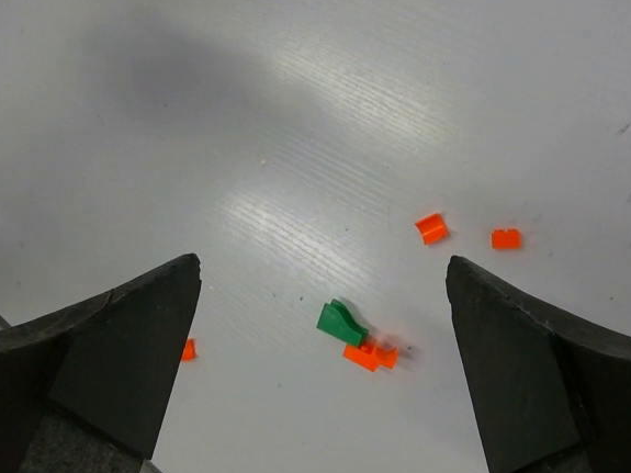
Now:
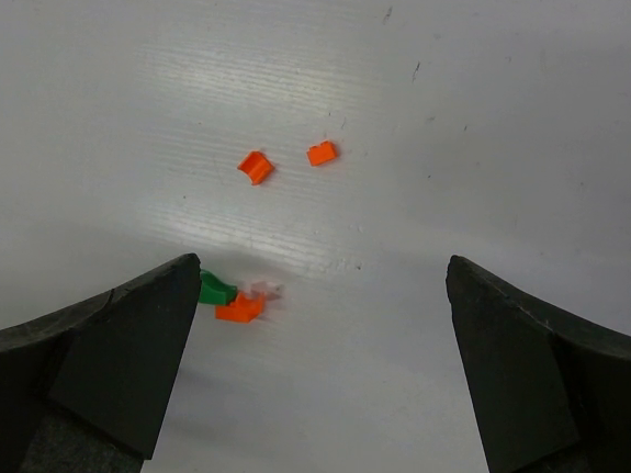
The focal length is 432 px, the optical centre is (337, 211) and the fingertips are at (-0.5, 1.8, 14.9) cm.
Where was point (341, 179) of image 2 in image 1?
[515, 268]
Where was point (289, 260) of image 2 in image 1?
[432, 326]
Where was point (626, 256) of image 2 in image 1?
out of view
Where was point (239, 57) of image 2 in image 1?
[450, 120]
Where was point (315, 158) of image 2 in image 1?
[497, 241]
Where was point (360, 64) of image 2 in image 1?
[574, 167]
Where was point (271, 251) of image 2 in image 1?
[416, 310]
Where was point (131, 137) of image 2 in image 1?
[312, 156]
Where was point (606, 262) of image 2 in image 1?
out of view
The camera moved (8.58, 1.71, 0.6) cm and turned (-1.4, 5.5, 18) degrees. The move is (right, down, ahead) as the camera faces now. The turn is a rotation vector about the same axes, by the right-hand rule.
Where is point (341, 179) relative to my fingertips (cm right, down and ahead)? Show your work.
Match in image 1: (515, 268)
Lens distortion: small
Corrected for the turn = (515, 268) rotated by (1.4, -5.5, -18) degrees = (475, 206)
Parallax in x = 475 - 341 = 134 px
Pixels from centre = 475 - 337 = 138 px
Depth = (focal length * move right - pixels from centre * move ahead) / parallax = (432 * 8.58 - 138 * 0.6) / 134 = (3706.56 - 82.8) / 134 = 3623.76 / 134 = 27.0 cm
Right of the camera = (x - centre x) * depth / focal length = (341 - 337) * 27.0 / 432 = 0.2 cm
Down from the camera = (y - centre y) * depth / focal length = (179 - 211) * 27.0 / 432 = -2.0 cm
From the fingertips = (right, down, depth) - fingertips = (0.2, -2.0, 27.0) - (-0.5, 1.8, 14.9) = (0.7, -3.8, 12.1) cm
Is that point where the fingertips would close? no
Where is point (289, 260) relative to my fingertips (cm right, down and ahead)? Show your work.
Match in image 1: (432, 326)
Lens distortion: small
Corrected for the turn = (432, 326) rotated by (1.4, -5.5, -18) degrees = (418, 285)
Parallax in x = 418 - 289 = 129 px
Pixels from centre = 418 - 337 = 81 px
Depth = (focal length * move right - pixels from centre * move ahead) / parallax = (432 * 8.58 - 81 * 0.6) / 129 = (3706.56 - 48.6) / 129 = 3657.96 / 129 = 28.4 cm
Right of the camera = (x - centre x) * depth / focal length = (289 - 337) * 28.4 / 432 = -3.2 cm
Down from the camera = (y - centre y) * depth / focal length = (260 - 211) * 28.4 / 432 = 3.2 cm
From the fingertips = (right, down, depth) - fingertips = (-3.2, 3.2, 28.4) - (-0.5, 1.8, 14.9) = (-2.7, 1.4, 13.5) cm
Is that point where the fingertips would close? no
